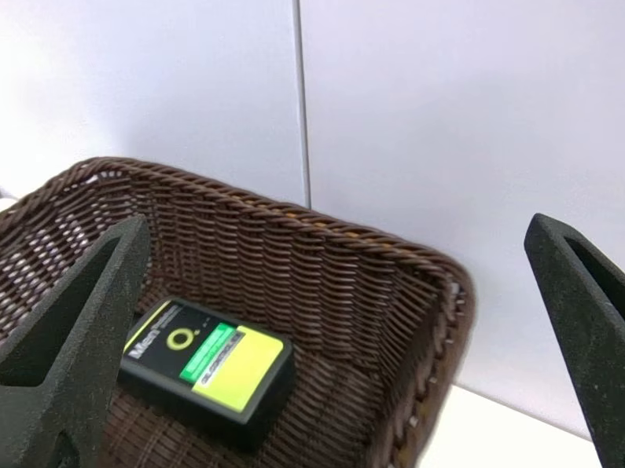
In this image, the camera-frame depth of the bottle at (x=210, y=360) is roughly 0.30m.
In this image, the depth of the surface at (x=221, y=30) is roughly 0.27m.
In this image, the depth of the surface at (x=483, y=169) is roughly 0.24m.
